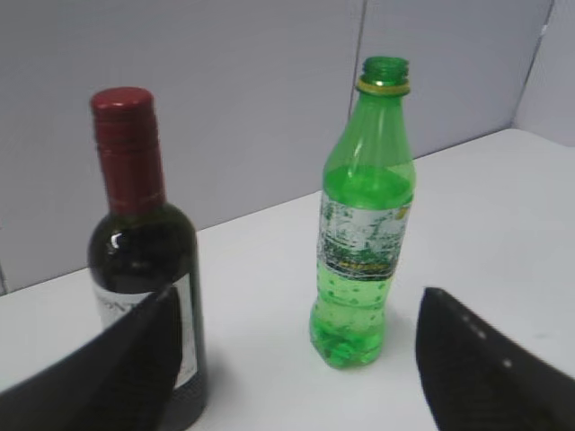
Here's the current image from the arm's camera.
Prompt: which one closer to camera, the dark wine bottle or point x=115, y=327?
Response: point x=115, y=327

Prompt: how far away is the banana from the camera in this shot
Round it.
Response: not visible

Prompt: the depth at point x=261, y=87? Roughly is fine.
Response: approx. 459 mm

